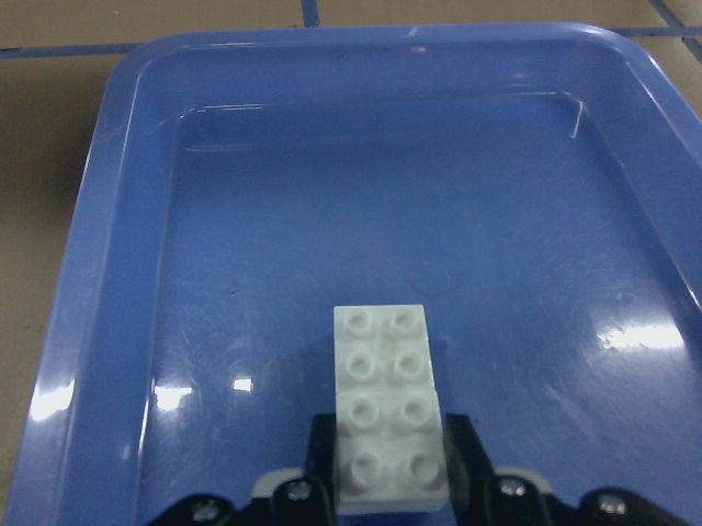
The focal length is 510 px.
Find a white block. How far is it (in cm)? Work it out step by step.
Position in the image: (386, 406)
Edge pixels: (336, 410), (439, 406)
Size in pixels = √((439 - 336)² + (410 - 406)²) = 103 px
True size ≈ 3.2 cm
Distance from the camera = focal length · true size / size in pixels = 510 · 3.2 / 103 = 15.8 cm
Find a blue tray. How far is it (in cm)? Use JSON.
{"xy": [275, 219], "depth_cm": 22.8}
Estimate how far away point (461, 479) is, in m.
0.130
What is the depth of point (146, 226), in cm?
21.1
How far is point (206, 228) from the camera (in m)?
0.224
